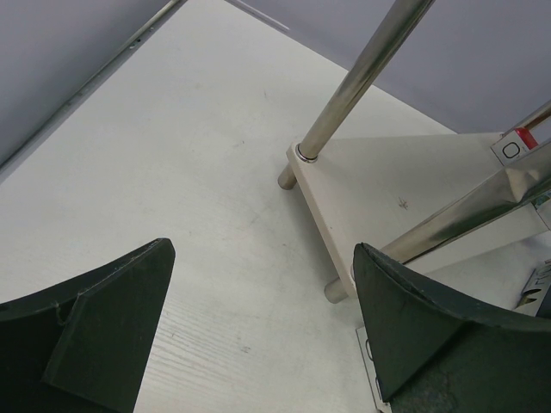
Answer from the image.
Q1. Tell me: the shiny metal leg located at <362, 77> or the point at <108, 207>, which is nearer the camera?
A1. shiny metal leg located at <362, 77>

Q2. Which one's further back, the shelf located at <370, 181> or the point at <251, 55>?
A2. point at <251, 55>

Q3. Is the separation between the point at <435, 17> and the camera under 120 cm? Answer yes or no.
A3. Yes

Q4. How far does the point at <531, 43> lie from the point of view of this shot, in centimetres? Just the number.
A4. 57.5

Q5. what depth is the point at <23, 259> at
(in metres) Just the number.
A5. 0.303

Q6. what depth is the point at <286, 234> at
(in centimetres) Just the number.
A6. 42.0

